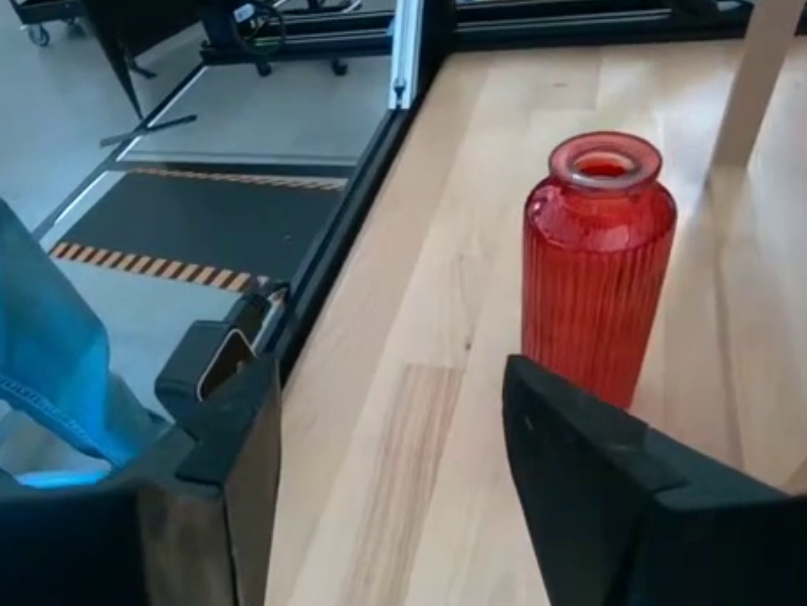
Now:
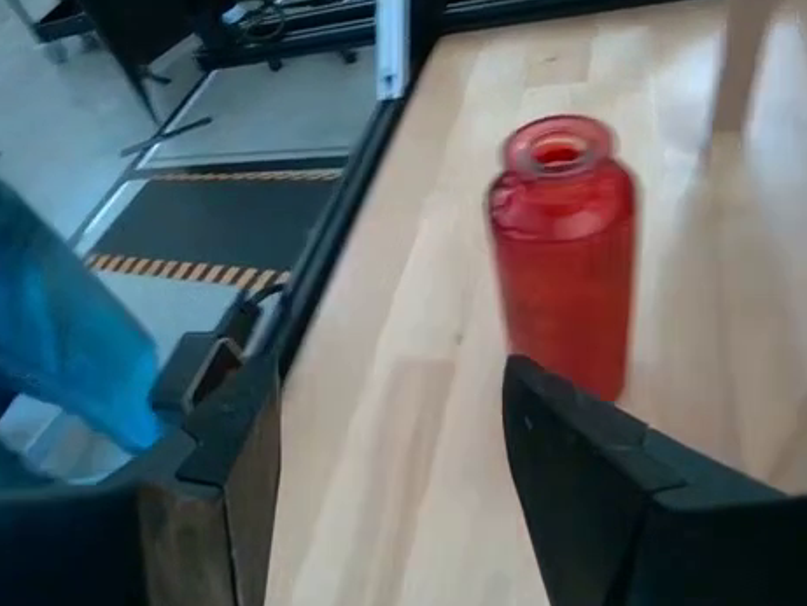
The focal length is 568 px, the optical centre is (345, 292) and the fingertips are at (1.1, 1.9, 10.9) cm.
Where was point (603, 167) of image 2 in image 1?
[646, 184]
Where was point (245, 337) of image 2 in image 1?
[255, 330]
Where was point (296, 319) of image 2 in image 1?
[301, 318]
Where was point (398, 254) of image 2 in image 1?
[406, 261]
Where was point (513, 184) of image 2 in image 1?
[556, 193]
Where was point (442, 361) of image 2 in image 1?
[449, 367]
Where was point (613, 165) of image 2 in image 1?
[655, 184]
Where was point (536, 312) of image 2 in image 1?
[558, 321]
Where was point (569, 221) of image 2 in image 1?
[606, 234]
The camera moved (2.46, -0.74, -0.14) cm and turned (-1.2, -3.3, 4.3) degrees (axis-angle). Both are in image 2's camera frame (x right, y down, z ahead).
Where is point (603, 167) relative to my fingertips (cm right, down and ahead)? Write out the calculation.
In image 1: (646, 184)
Lens distortion: small
Corrected for the turn = (646, 184) rotated by (1.2, 3.3, -4.3) degrees = (681, 143)
Parallax in x = 681 - 603 = 78 px
Pixels from centre = 681 - 345 = 336 px
Depth = (focal length * move right - pixels from centre * move ahead) / parallax = (568 * 2.46 - 336 * (-0.14)) / 78 = (1397.28 - (-47.04)) / 78 = 1444.32 / 78 = 18.5 cm
Right of the camera = (x - centre x) * depth / focal length = (603 - 345) * 18.5 / 568 = 8.4 cm
Down from the camera = (y - centre y) * depth / focal length = (167 - 292) * 18.5 / 568 = -4.1 cm
From the fingertips = (right, down, depth) - fingertips = (8.4, -4.1, 18.5) - (1.1, 1.9, 10.9) = (7.3, -6.0, 7.6) cm
Would closing now pinch that exact spot? no
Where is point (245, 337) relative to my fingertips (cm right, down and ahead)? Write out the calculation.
In image 1: (255, 330)
Lens distortion: small
Corrected for the turn = (255, 330) rotated by (1.2, 3.3, -4.3) degrees = (291, 323)
Parallax in x = 291 - 245 = 46 px
Pixels from centre = 291 - 345 = -54 px
Depth = (focal length * move right - pixels from centre * move ahead) / parallax = (568 * 2.46 - (-54) * (-0.14)) / 46 = (1397.28 - 7.56) / 46 = 1389.72 / 46 = 30.2 cm
Right of the camera = (x - centre x) * depth / focal length = (245 - 345) * 30.2 / 568 = -5.3 cm
Down from the camera = (y - centre y) * depth / focal length = (337 - 292) * 30.2 / 568 = 2.4 cm
From the fingertips = (right, down, depth) - fingertips = (-5.3, 2.4, 30.2) - (1.1, 1.9, 10.9) = (-6.4, 0.5, 19.3) cm
Would closing now pinch that exact spot? no
